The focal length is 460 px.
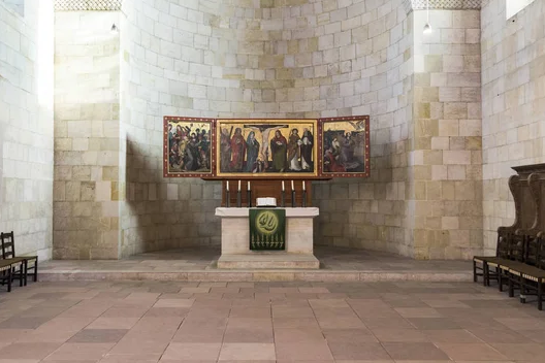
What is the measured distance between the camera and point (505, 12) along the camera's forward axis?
10312 mm

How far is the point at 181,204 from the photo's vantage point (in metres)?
13.8

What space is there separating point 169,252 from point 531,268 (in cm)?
856

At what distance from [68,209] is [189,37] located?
6.28 m

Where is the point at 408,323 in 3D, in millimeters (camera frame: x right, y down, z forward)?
(1782, 1867, 6189)

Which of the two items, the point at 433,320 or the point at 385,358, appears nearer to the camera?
the point at 385,358

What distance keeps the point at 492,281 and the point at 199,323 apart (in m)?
6.10

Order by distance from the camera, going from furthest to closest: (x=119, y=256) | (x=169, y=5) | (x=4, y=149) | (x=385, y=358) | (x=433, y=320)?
(x=169, y=5) → (x=119, y=256) → (x=4, y=149) → (x=433, y=320) → (x=385, y=358)

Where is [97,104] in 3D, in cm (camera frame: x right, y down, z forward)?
(-424, -186, 1112)

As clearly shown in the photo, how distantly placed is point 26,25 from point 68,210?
430 cm

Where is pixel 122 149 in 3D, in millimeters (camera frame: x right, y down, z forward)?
(-3704, -802, 11336)

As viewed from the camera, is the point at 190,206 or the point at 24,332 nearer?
the point at 24,332

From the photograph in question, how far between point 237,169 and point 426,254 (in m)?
4.96

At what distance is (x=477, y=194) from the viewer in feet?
37.3

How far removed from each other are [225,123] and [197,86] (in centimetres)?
339

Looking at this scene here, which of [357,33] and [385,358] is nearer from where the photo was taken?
[385,358]

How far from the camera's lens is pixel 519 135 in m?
9.85

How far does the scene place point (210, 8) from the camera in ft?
47.0

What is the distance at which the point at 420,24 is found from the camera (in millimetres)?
11445

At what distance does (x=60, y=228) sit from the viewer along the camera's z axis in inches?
435

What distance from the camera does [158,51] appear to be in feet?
43.1

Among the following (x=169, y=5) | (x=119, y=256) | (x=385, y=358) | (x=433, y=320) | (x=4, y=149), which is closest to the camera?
(x=385, y=358)

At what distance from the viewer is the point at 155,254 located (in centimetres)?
1206
